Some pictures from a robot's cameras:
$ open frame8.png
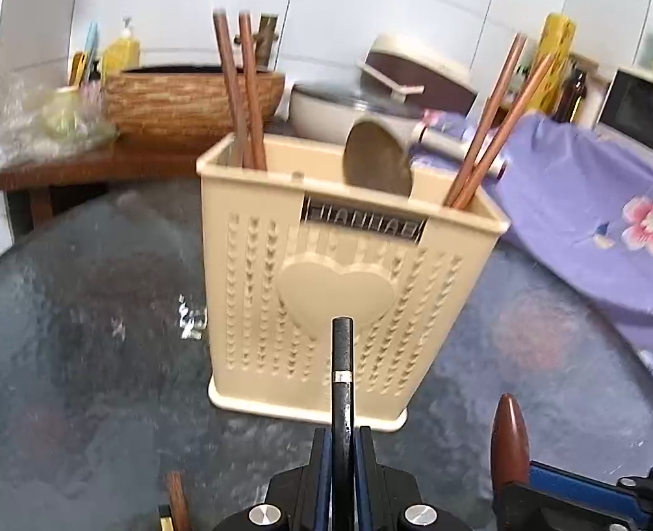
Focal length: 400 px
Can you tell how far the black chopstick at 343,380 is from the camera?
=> 11.8 cm.
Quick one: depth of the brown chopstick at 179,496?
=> 17.7 cm.
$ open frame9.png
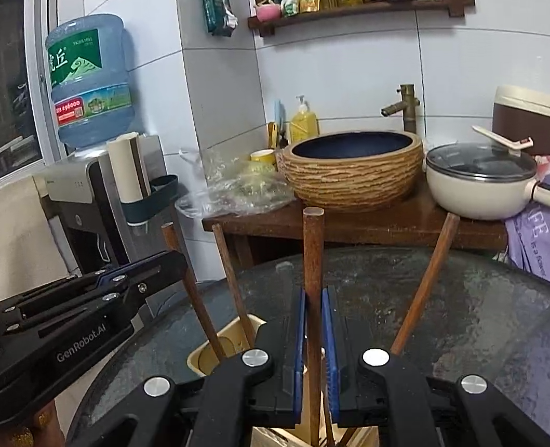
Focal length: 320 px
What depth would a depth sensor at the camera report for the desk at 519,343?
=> 31.4 cm.
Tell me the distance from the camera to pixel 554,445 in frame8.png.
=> 25.5 cm.
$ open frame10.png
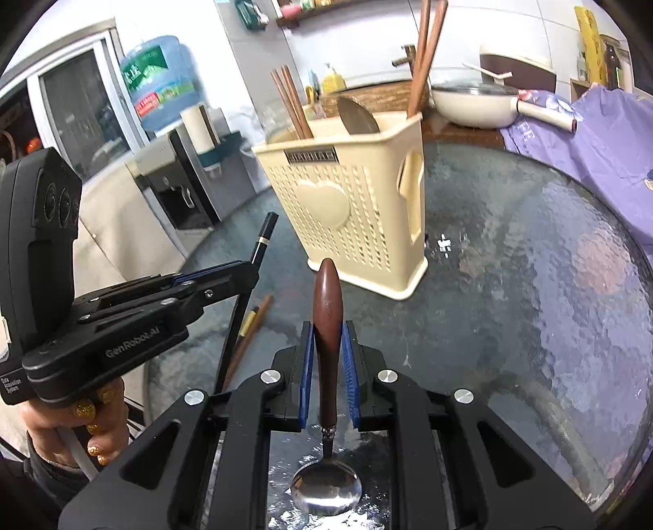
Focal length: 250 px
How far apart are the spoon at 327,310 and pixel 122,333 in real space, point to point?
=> 9.2 cm.
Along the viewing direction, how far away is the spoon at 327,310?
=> 12.2 cm.
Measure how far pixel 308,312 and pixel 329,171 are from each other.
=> 14.5 cm.
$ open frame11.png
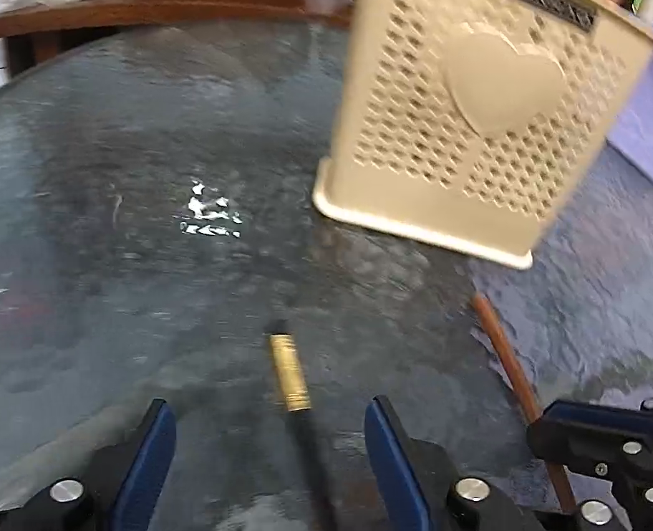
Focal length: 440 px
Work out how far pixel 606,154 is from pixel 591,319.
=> 36.9 cm.
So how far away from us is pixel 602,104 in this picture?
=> 16.8 cm.
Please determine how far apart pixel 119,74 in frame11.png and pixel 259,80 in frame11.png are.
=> 12.7 cm.
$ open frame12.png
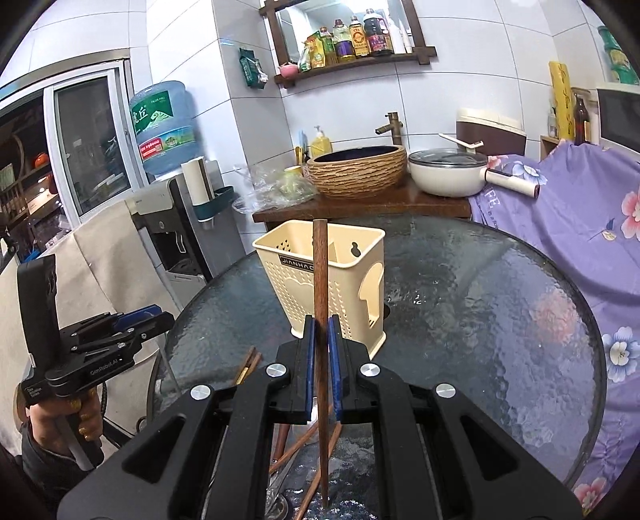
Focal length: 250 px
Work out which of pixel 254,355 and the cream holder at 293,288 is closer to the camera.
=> The cream holder at 293,288.
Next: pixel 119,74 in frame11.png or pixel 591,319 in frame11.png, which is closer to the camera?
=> Pixel 591,319 in frame11.png.
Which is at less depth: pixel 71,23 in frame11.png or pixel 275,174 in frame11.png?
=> Pixel 275,174 in frame11.png.
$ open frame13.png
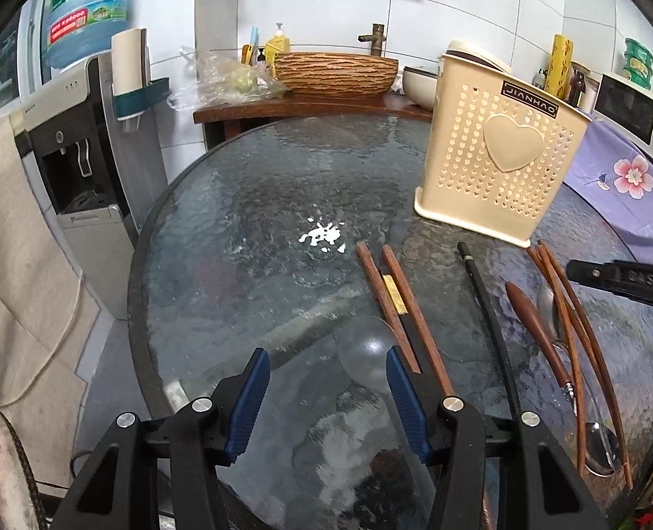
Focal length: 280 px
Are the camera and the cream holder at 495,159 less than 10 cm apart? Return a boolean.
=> False
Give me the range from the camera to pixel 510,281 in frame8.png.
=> 48.4 cm.
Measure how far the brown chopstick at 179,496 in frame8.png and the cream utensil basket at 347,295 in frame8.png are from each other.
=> 14.1 cm.
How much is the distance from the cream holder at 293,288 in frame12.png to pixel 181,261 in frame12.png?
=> 95.2 cm.
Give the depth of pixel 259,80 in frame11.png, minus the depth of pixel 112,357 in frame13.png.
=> -41.0 cm.
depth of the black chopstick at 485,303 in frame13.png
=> 17.5 cm.
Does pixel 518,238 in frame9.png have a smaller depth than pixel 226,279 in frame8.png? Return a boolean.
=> False
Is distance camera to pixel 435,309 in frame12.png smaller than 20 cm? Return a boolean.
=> False
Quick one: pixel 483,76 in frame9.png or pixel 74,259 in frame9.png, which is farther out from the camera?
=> Pixel 74,259 in frame9.png.
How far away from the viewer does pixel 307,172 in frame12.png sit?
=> 105.8 cm.
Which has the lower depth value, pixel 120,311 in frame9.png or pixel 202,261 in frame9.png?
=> Pixel 120,311 in frame9.png.
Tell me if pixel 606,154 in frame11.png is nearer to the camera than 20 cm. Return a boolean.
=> False
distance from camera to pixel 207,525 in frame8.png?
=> 17.0 cm.
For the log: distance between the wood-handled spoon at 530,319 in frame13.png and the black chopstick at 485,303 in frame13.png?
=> 3.9 cm.
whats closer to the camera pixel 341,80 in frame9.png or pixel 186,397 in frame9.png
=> Pixel 186,397 in frame9.png.
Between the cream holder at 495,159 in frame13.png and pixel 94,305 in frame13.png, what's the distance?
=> 121.4 cm.
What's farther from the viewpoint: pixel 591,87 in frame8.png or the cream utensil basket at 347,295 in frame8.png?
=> Pixel 591,87 in frame8.png.
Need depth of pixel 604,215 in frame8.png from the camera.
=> 73.4 cm.
